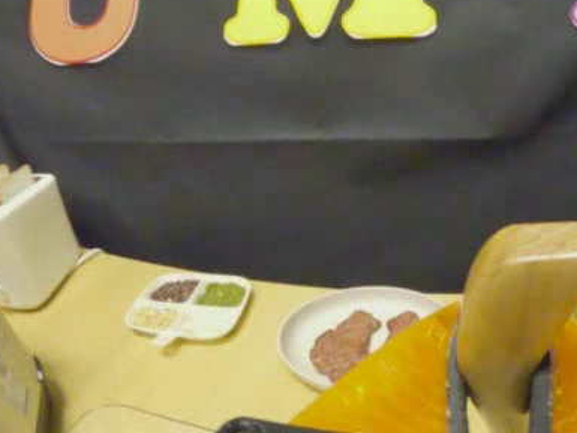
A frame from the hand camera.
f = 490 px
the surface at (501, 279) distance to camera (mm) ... 91
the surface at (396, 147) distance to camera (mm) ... 746
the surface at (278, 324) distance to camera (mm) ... 624
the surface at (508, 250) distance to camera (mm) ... 93
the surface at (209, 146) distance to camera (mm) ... 830
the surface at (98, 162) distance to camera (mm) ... 860
